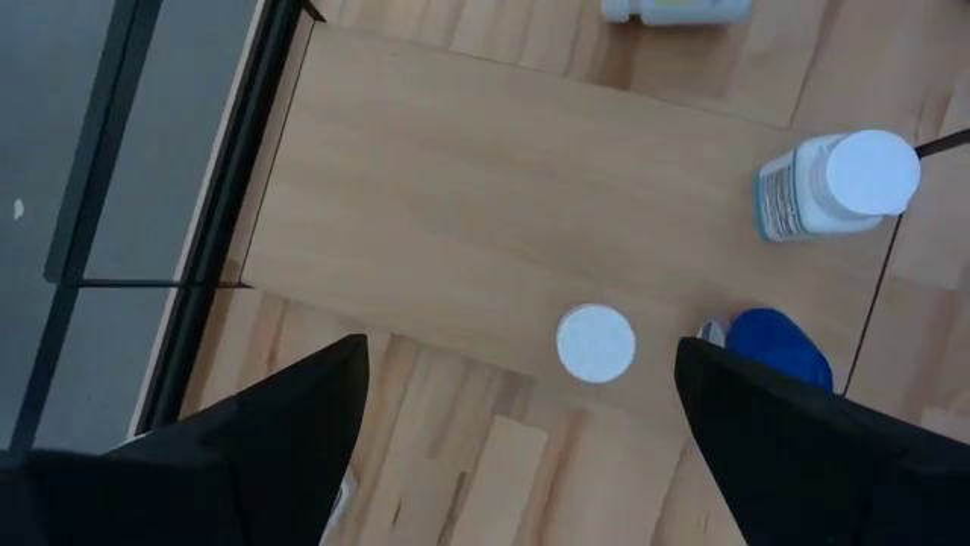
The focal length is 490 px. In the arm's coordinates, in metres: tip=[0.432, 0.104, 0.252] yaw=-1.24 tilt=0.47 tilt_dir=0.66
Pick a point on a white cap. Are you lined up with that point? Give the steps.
White cap: pixel (594, 335)
Where the gripper would land: (555, 340)
Offset right in the picture ≈ 0.019 m
Offset up in the picture ≈ 0.002 m
Picture right, in the arm's axes = (cos(yaw), sin(yaw)) = (cos(-1.24), sin(-1.24)) = (0.325, -0.946)
Picture up, in the arm's axes = (-sin(yaw), cos(yaw)) = (0.946, 0.325)
Move = offset right × picture right + offset up × picture up = 0.019 × (0.325, -0.946) + 0.002 × (0.946, 0.325) = (0.008, -0.017) m
New position = tip + move = (0.432, 0.104) + (0.008, -0.017) = (0.440, 0.087) m
Length of the move = √(0.008² + (-0.017)²) = 0.019 m
Lined up (within 0.02 m)? 0.019 < 0.02, so yes
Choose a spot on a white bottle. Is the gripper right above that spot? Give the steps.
White bottle: pixel (843, 181)
Where the gripper would land: (555, 340)
Offset right in the picture ≈ 0.132 m
Offset up in the picture ≈ 0.072 m
Picture right, in the arm's axes = (cos(yaw), sin(yaw)) = (cos(-1.24), sin(-1.24)) = (0.325, -0.946)
Picture up, in the arm's axes = (-sin(yaw), cos(yaw)) = (0.946, 0.325)
Move = offset right × picture right + offset up × picture up = 0.132 × (0.325, -0.946) + 0.072 × (0.946, 0.325) = (0.111, -0.101) m
New position = tip + move = (0.432, 0.104) + (0.111, -0.101) = (0.543, 0.003) m
Length of the move = √(0.111² + (-0.101)²) = 0.150 m
Lined up (within 0.02 m)? 0.150 ≥ 0.02, so no
